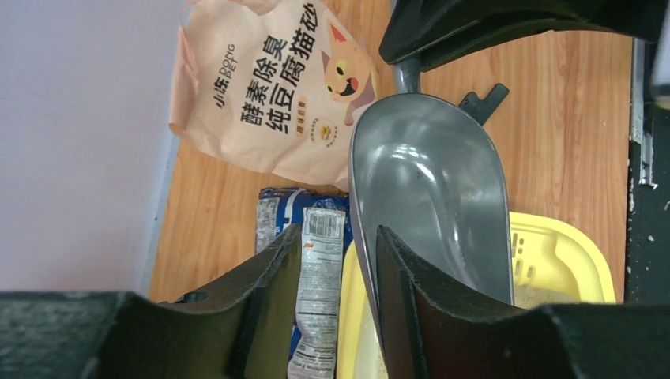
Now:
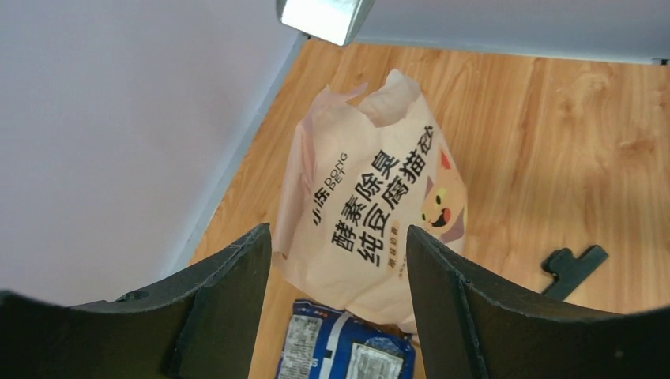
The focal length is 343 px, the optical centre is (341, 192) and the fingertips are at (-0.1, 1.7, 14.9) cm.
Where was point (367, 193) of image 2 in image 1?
[266, 75]
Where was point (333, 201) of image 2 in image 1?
[234, 87]
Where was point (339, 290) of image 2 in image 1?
[256, 156]
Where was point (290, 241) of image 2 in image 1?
[187, 116]
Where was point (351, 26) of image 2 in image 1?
out of view
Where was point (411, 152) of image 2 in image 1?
[296, 31]
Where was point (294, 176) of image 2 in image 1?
[177, 67]
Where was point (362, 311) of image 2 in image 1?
[290, 174]
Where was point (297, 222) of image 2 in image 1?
[192, 103]
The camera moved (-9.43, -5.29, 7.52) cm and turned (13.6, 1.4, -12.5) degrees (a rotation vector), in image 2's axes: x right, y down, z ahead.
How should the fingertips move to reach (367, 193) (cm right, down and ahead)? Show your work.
Match in image 1: (266, 75)
Lens distortion: small
With the camera's turn undone = (266, 75) rotated by (-13.6, -1.4, 12.5) degrees = (279, 146)
Parallax in x = 279 - 367 = -88 px
Pixels from centre = 279 - 341 = -62 px
Depth = (focal length · move right - pixels from centre · move ahead) / parallax = (343 · (-9.43) - (-62) · 7.52) / (-88) = (-3234.49 - (-466.24)) / (-88) = -2768.25 / (-88) = 31.5 cm
Right of the camera = (x - centre x) · depth / focal length = (367 - 341) · 31.5 / 343 = 2.4 cm
Down from the camera = (y - centre y) · depth / focal length = (193 - 192) · 31.5 / 343 = 0.1 cm
Offset = (right, down, depth) - fingertips = (2.4, 0.1, 31.5) - (-0.1, 1.7, 14.9) = (2.5, -1.6, 16.6) cm
Between the fingers? no
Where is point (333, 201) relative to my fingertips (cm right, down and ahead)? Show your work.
Match in image 1: (234, 87)
Lens distortion: small
With the camera's turn undone = (234, 87) rotated by (-13.6, -1.4, 12.5) degrees = (246, 150)
Parallax in x = 246 - 333 = -87 px
Pixels from centre = 246 - 341 = -95 px
Depth = (focal length · move right - pixels from centre · move ahead) / parallax = (343 · (-9.43) - (-95) · 7.52) / (-87) = (-3234.49 - (-714.4)) / (-87) = -2520.09 / (-87) = 29.0 cm
Right of the camera = (x - centre x) · depth / focal length = (333 - 341) · 29.0 / 343 = -0.7 cm
Down from the camera = (y - centre y) · depth / focal length = (201 - 192) · 29.0 / 343 = 0.8 cm
Offset = (right, down, depth) - fingertips = (-0.7, 0.8, 29.0) - (-0.1, 1.7, 14.9) = (-0.6, -0.9, 14.1) cm
Between the fingers? no
